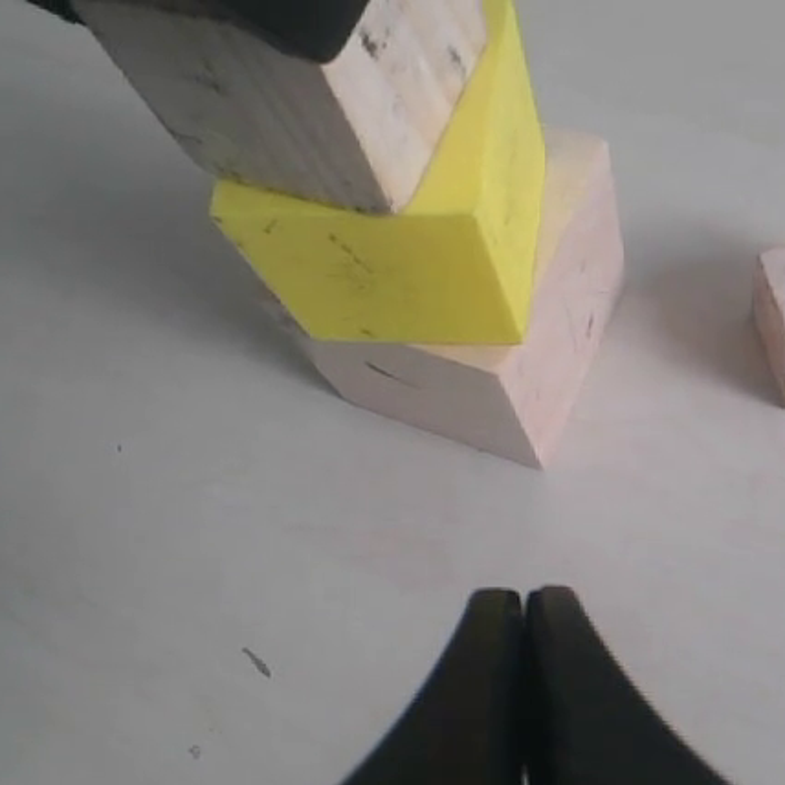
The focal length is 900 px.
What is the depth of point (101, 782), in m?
0.29
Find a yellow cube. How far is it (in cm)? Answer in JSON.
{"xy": [439, 270], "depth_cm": 20.6}
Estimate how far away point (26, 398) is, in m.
0.36
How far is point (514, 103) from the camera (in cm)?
21.0
